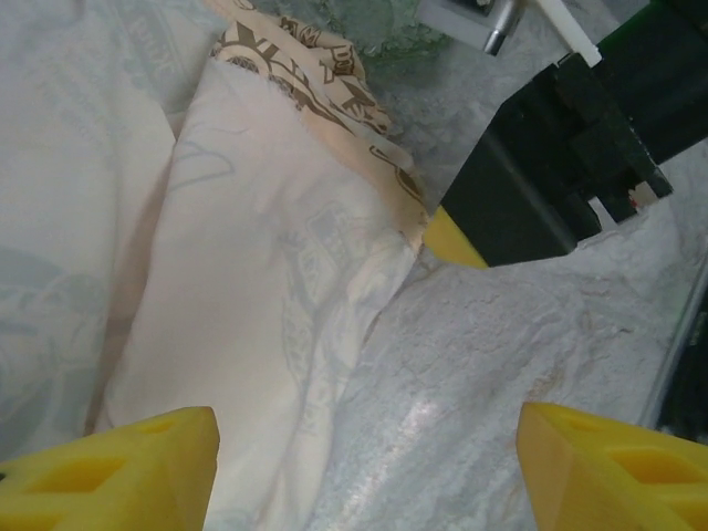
In the real scene, the spot at (608, 507) and the spot at (527, 389) are separated by 23.0 cm, point to point.
The straight-line distance between the spot at (505, 241) and the spot at (409, 276) is 8.7 cm.
The depth of the spot at (505, 241) is 18.0 cm.
The spot at (444, 403) appears at a camera distance of 24.7 cm.
